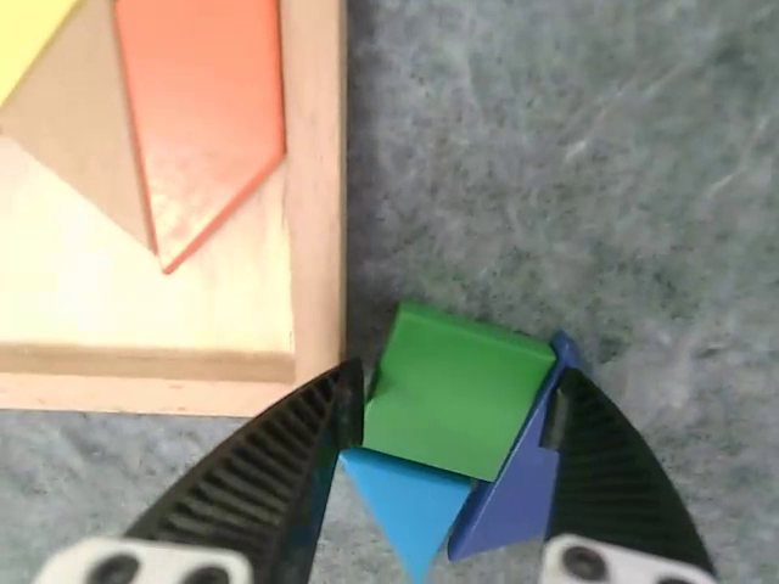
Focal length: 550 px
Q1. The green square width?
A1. ~3.7 centimeters

